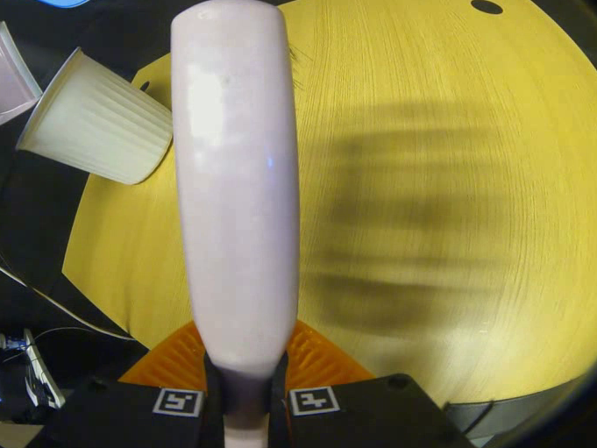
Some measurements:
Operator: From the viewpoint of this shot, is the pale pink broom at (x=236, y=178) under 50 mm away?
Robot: Nope
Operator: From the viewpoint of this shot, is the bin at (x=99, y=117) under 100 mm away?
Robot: Nope
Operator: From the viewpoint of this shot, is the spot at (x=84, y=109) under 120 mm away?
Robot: Nope
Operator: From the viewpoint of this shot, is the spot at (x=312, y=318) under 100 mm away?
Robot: Nope
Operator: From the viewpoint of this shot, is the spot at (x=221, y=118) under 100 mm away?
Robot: Yep
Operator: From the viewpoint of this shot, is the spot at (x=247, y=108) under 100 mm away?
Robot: Yep
